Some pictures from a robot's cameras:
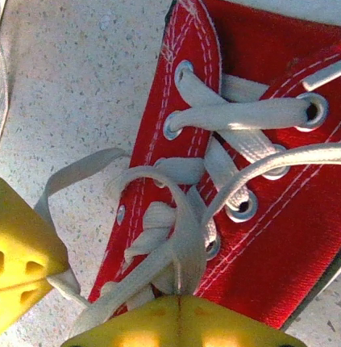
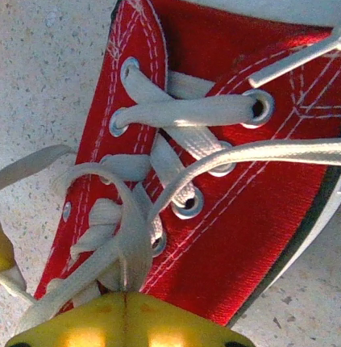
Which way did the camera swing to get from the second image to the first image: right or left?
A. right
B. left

B.

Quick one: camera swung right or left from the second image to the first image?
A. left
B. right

A.

